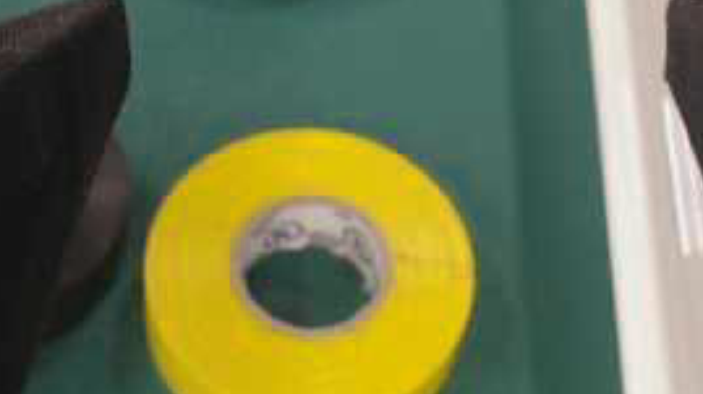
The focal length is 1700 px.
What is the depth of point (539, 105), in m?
0.440
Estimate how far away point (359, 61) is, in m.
0.441
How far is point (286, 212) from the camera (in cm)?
39.2
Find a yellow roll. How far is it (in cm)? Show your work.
Pixel: (291, 390)
Endpoints: (145, 292), (474, 292)
Apparent size = 474 - 145 = 329 px
Real size ≈ 7.3 cm
Depth = focal length * real size / apparent size = 1700 * 7.3 / 329 = 37.7 cm
